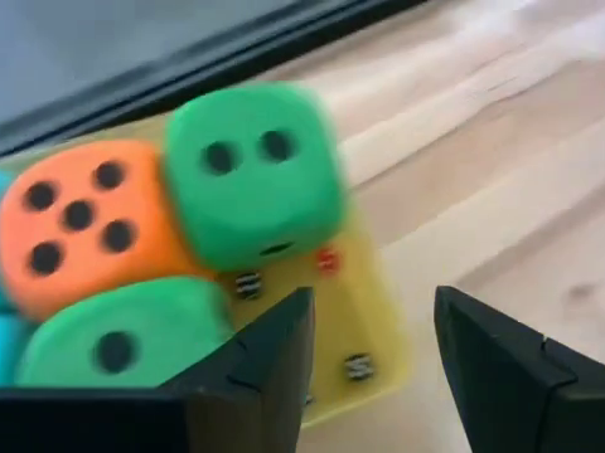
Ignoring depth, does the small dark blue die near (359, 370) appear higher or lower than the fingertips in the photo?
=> lower
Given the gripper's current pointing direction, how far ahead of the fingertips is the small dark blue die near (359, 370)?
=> 99 millimetres
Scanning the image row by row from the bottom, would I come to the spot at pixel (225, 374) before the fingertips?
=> yes
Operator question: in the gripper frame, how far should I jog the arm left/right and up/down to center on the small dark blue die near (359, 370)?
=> 1 millimetre right, 103 millimetres down
